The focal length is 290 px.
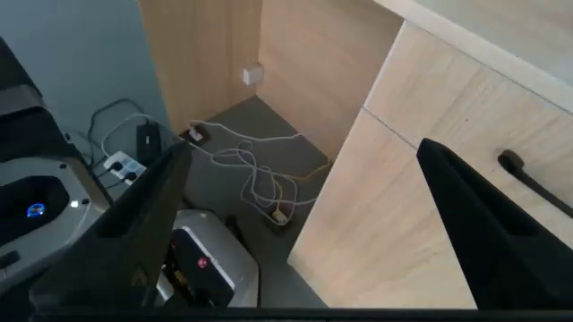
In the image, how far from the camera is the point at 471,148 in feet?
1.079

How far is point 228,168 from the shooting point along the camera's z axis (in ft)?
3.915

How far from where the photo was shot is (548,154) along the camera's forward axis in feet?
0.916

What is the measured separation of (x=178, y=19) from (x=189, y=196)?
622 mm

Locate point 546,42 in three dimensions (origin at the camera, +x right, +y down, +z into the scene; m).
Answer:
(0.244, -0.110, 0.272)

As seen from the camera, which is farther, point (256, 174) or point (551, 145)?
point (256, 174)

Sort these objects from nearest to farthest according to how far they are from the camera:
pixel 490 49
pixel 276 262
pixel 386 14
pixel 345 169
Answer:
pixel 490 49, pixel 345 169, pixel 386 14, pixel 276 262

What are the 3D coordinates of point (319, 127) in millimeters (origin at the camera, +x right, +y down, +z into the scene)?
(134, -131, 1163)

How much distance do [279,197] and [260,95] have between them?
516 mm

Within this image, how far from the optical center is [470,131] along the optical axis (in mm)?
320

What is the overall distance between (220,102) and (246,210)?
49.8 cm

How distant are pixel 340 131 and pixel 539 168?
2.614 ft

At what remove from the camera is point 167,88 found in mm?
1050

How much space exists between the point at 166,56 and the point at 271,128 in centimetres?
51.1

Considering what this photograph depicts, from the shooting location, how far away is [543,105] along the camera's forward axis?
10.31 inches

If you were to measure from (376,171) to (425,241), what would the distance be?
0.446ft

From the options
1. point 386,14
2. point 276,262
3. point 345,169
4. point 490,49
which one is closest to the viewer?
point 490,49

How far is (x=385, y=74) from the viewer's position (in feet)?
1.189

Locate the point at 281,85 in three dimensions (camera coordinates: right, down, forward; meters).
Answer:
(-0.015, -0.309, 1.208)

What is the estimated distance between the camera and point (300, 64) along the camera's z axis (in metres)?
1.052

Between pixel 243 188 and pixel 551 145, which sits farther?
pixel 243 188

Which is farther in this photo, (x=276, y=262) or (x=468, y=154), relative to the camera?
(x=276, y=262)

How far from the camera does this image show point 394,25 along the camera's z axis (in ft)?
2.354
